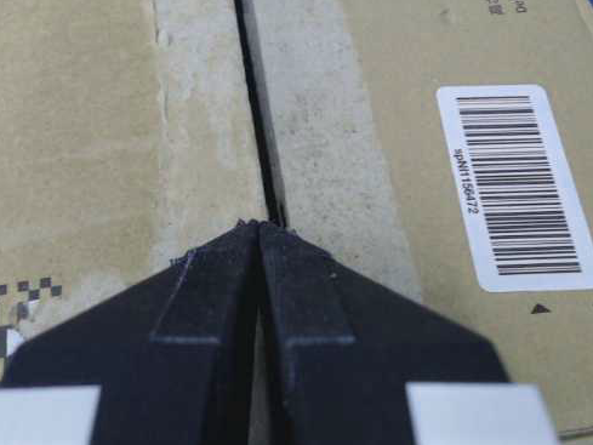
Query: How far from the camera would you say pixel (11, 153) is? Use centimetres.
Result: Roughly 18.7 centimetres.
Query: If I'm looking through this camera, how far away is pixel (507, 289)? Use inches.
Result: 6.9 inches from the camera.
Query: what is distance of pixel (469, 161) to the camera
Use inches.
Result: It's about 7.6 inches away.
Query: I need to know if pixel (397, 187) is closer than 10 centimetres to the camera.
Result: No
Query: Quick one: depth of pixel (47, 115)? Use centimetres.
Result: The camera is 19.3 centimetres from pixel (47, 115).
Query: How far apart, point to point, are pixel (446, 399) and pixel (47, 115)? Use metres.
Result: Roughly 0.142 metres.
